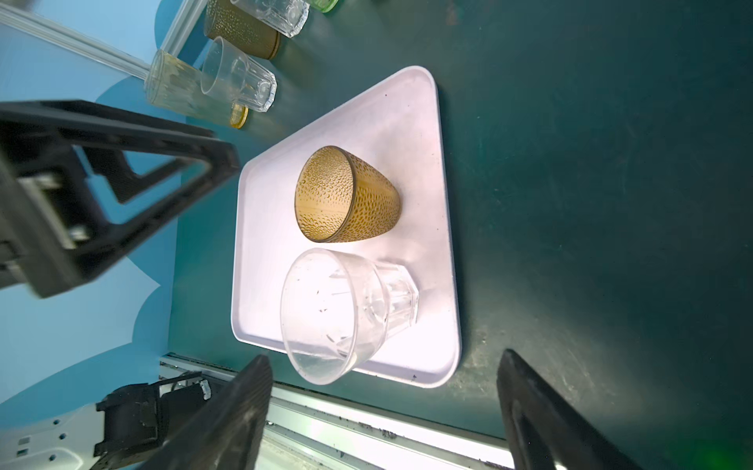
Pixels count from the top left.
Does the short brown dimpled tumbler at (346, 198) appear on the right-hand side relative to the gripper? no
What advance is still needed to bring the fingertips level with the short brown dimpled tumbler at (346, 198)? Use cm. The short brown dimpled tumbler at (346, 198) is 13.3 cm ahead.
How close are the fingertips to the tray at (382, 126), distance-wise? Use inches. About 9.4 in from the tray at (382, 126).
